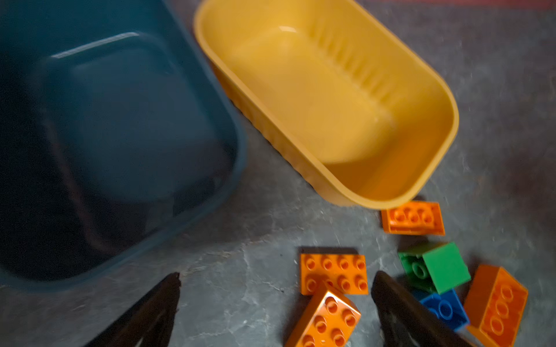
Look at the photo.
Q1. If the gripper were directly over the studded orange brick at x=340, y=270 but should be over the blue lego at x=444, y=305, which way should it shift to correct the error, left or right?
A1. right

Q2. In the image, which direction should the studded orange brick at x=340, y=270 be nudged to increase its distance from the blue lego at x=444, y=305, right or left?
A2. left

